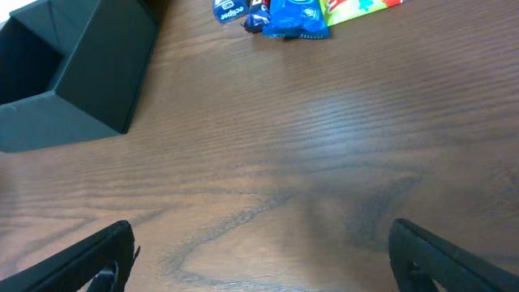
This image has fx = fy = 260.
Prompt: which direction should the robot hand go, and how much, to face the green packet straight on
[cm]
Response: Right by 8 centimetres; up by 8 centimetres

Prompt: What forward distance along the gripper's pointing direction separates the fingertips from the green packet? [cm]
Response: 21 centimetres

